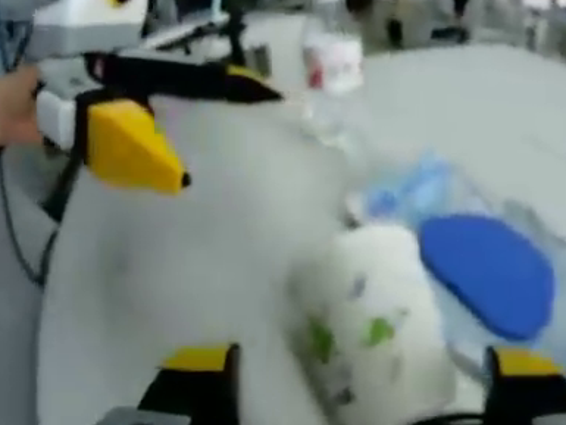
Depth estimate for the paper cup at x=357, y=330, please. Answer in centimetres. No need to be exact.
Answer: roughly 11 cm
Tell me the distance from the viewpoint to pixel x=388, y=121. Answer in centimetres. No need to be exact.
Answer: roughly 36 cm
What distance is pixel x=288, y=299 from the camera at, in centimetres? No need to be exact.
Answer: roughly 19 cm
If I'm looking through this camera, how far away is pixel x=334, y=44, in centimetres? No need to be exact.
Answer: roughly 26 cm
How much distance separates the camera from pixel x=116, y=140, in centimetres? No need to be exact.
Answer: roughly 9 cm
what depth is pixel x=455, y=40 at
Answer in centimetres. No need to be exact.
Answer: roughly 216 cm
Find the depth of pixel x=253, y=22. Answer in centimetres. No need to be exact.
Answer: roughly 162 cm
